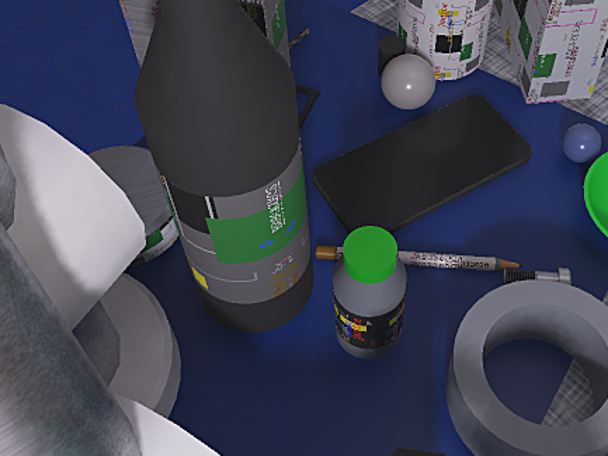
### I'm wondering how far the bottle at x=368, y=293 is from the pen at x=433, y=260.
10.4 cm

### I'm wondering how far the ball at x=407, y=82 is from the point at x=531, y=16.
10.7 cm

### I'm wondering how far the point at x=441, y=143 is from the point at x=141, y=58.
22.4 cm

